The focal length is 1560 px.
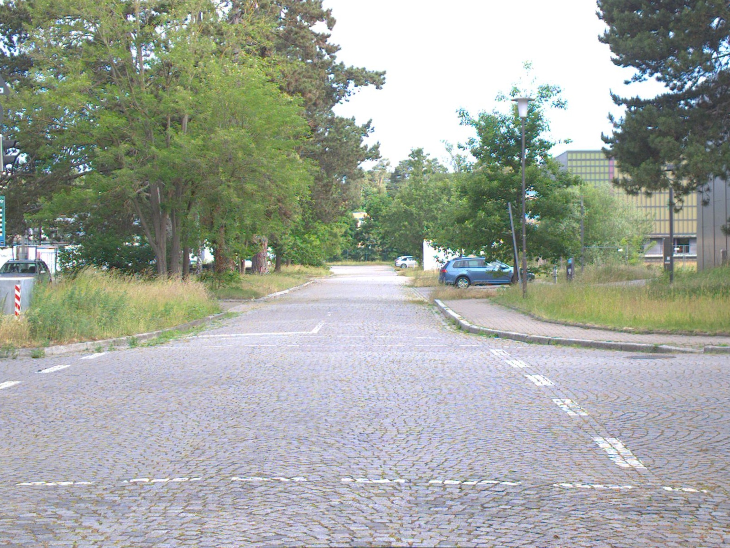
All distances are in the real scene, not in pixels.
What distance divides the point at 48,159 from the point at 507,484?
56.0m

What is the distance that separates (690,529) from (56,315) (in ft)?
56.7

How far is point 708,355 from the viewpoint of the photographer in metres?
22.9

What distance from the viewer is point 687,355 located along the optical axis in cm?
2295

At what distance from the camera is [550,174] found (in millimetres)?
50842

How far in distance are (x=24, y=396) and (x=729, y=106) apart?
104 ft

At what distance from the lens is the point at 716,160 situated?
126ft

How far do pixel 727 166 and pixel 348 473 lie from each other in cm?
2934

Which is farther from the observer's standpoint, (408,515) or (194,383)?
(194,383)

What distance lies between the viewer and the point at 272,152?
175 feet

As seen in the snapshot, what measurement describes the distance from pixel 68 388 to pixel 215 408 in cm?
309

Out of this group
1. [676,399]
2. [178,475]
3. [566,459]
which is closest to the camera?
[178,475]

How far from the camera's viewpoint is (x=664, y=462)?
1156 centimetres

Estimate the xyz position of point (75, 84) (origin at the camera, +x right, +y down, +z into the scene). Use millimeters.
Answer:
(-9912, -6456, 53663)

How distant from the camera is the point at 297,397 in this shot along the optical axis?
16.0m

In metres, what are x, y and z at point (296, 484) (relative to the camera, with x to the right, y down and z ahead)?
(-0.44, 1.36, 10.17)

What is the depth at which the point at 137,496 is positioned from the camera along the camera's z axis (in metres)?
9.78

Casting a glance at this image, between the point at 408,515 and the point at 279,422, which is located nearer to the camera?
the point at 408,515

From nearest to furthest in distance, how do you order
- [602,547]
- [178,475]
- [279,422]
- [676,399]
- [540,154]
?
[602,547], [178,475], [279,422], [676,399], [540,154]

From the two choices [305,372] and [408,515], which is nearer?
[408,515]

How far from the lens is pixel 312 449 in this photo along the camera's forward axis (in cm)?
1187

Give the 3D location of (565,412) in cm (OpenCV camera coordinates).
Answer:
(187, 128, 1457)

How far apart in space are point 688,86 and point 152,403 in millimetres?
32845
